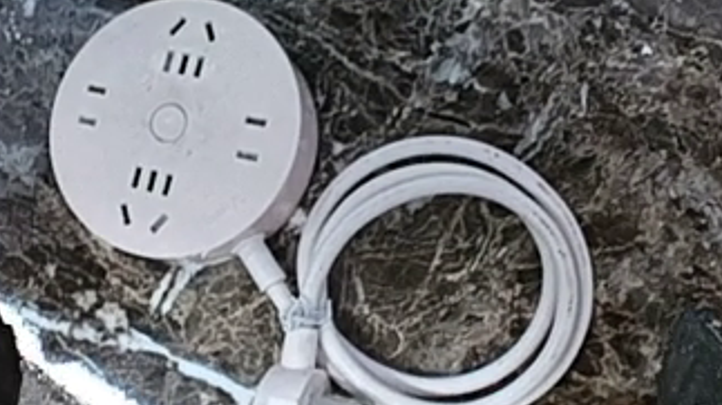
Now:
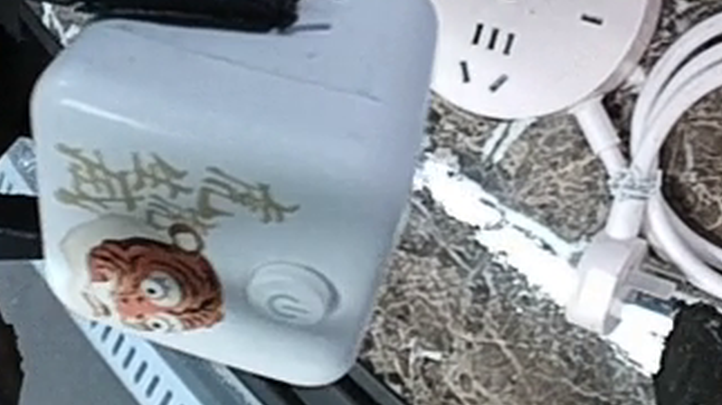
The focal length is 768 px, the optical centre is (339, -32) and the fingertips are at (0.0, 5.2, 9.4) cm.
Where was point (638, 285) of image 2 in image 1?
out of view
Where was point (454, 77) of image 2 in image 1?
[116, 220]
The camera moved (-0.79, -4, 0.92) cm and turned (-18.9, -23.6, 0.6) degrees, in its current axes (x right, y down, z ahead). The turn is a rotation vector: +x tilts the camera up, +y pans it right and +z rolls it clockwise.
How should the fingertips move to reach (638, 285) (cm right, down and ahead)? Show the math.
Same point in image 1: out of view, so can't triangulate
Estimated depth: about 22.6 cm
Right of the camera: about 9.9 cm
Down from the camera: about 10.5 cm
From the fingertips = (right, down, depth) - fingertips = (9.9, 10.5, 22.6) - (0.0, 5.2, 9.4) = (9.9, 5.3, 13.2) cm
Would closing now pinch that exact spot? no
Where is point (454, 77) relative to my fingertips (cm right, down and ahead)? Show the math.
Same point in image 1: (116, 220)
Lens distortion: too large to triangulate
Estimated depth: about 27.4 cm
Right of the camera = (x - centre x) * depth / focal length = (454 - 339) * 27.4 / 768 = 4.1 cm
Down from the camera = (y - centre y) * depth / focal length = (77 - (-32)) * 27.4 / 768 = 3.9 cm
From the fingertips = (right, down, depth) - fingertips = (4.1, 3.9, 27.4) - (0.0, 5.2, 9.4) = (4.1, -1.3, 18.0) cm
Would closing now pinch that exact spot? no
